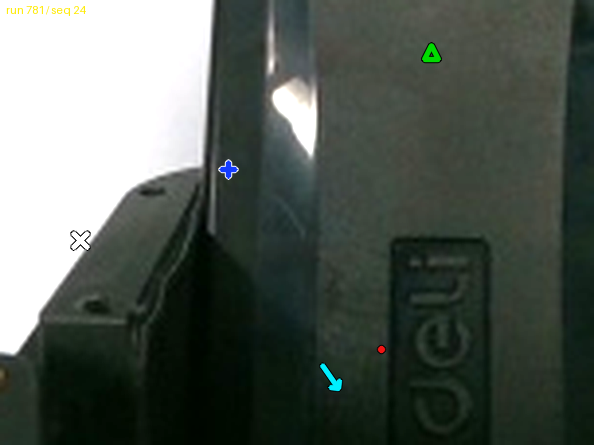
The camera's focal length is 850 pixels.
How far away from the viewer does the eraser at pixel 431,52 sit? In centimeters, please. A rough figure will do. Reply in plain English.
The eraser at pixel 431,52 has a depth from the camera of 8 cm.

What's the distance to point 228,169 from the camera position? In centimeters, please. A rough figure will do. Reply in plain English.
The z-distance from the camera to point 228,169 is 8 cm.

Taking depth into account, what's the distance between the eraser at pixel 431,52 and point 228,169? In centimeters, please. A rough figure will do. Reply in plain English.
Taking depth into account, the eraser at pixel 431,52 and point 228,169 are 2 cm apart.

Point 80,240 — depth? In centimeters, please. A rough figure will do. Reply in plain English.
Looking through the camera, point 80,240 is about 15 cm away.

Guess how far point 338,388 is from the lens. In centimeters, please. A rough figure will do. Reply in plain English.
From the viewpoint of this photo, point 338,388 is 7 cm away.

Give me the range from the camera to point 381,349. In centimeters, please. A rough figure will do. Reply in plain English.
Along the camera's viewing axis, point 381,349 is 8 cm out.

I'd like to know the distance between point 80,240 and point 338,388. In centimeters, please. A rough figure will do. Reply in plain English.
Point 338,388 lies at a distance from point 80,240 of about 9 cm.

